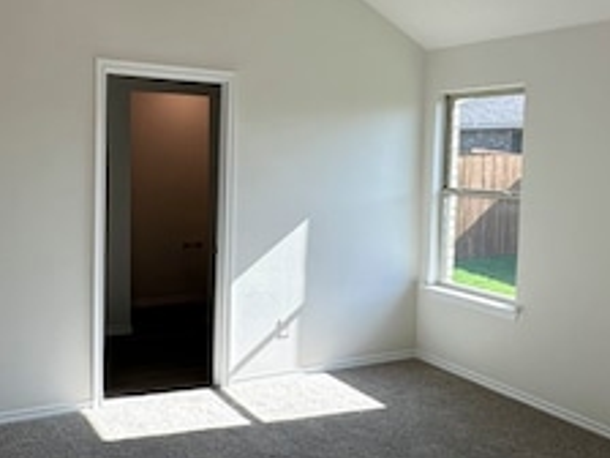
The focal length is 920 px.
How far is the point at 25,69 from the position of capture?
15.9 feet

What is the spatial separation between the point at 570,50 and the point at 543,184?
2.45 ft

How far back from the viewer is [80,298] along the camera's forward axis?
5061 millimetres

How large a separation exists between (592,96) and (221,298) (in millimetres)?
2452

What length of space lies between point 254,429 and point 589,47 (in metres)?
2.71

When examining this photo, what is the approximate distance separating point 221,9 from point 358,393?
241 centimetres

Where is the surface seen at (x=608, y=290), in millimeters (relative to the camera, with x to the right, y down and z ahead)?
(1621, 331, 4804)

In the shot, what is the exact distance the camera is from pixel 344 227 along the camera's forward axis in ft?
19.8

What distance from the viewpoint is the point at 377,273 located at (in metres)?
6.23

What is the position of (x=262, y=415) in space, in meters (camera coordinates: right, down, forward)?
(-0.23, 1.05, 5.08)

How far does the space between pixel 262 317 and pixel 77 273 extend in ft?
4.13

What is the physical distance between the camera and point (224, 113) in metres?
5.55

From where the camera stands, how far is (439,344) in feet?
20.4

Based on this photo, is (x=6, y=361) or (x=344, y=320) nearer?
(x=6, y=361)

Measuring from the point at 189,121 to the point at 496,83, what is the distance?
139 inches

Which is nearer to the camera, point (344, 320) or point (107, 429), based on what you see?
point (107, 429)

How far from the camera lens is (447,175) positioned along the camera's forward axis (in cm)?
630

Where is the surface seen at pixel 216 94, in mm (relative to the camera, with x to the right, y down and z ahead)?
(-536, -817, 5758)

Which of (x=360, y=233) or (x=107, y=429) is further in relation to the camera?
(x=360, y=233)

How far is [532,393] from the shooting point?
5349 mm

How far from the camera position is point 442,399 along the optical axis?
5.45 meters
